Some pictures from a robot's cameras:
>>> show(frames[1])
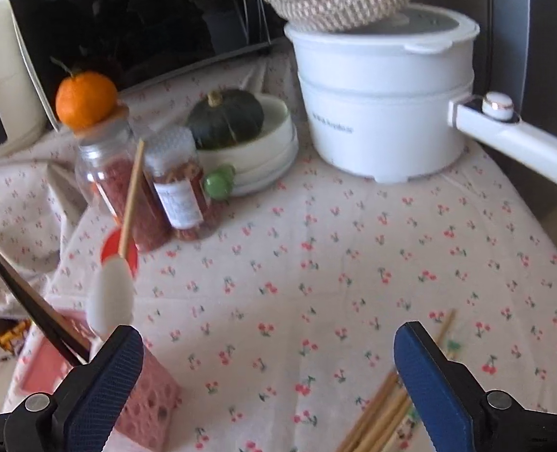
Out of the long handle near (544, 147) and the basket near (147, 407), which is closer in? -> the basket
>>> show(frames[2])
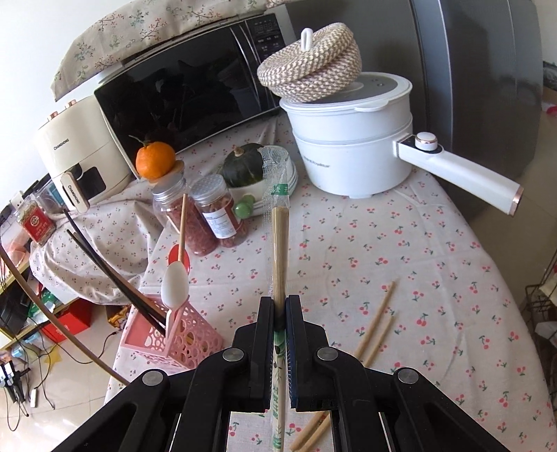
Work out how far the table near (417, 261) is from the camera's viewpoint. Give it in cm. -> 32.4 centimeters
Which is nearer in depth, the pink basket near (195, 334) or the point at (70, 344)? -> the pink basket near (195, 334)
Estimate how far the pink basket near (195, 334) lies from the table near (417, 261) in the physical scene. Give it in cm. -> 30.6 centimeters
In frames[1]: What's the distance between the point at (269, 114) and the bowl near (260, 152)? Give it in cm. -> 8.0 centimeters
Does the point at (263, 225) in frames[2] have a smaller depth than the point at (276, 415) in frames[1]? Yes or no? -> no
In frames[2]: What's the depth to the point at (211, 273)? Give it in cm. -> 42.4 centimeters
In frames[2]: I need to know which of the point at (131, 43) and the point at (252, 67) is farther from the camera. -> the point at (252, 67)
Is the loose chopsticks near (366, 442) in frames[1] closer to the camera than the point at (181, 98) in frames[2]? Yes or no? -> yes
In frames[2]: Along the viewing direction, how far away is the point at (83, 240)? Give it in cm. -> 22.7 centimeters
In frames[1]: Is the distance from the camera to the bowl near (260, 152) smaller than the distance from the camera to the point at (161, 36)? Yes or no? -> yes
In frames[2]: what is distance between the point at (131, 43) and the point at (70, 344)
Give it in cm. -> 116.1 centimeters
